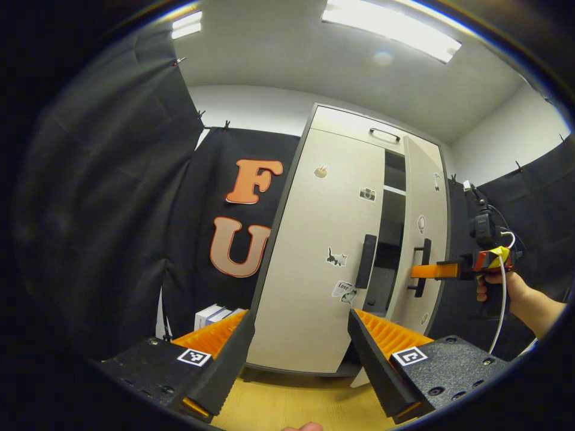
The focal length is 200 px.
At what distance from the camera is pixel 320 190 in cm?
48.8

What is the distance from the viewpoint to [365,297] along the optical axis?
40.8 centimetres

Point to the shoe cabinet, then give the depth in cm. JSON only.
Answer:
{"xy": [339, 120], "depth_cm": 58.0}

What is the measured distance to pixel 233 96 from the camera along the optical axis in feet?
7.149

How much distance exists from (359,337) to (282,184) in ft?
3.121

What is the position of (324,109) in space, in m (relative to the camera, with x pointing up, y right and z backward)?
(0.447, 0.127, -0.598)

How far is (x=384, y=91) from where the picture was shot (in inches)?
72.09

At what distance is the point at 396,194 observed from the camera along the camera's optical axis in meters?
0.514

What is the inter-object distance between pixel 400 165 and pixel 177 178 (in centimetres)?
108.2

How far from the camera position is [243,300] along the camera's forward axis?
2.881 ft

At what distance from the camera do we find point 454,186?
921 mm

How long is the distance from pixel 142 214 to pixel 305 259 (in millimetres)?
764

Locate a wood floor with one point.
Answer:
[291, 404]

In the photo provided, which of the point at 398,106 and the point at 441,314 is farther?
the point at 398,106

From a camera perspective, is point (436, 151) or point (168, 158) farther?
point (168, 158)

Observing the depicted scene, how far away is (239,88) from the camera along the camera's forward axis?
2.216 metres

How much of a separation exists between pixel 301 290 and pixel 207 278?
704 mm

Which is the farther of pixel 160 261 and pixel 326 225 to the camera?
pixel 160 261

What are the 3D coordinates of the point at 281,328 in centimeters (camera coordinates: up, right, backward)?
(-30.3, -1.9, -38.1)
